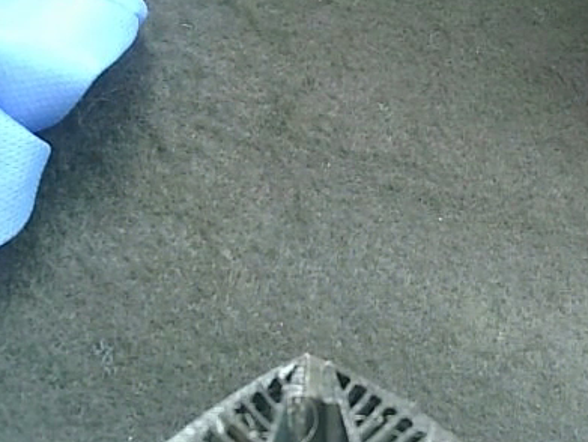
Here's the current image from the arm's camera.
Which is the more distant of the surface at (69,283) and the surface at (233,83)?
the surface at (233,83)
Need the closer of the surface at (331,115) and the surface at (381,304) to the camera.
the surface at (381,304)
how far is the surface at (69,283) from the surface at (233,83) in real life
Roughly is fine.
around 0.08 metres
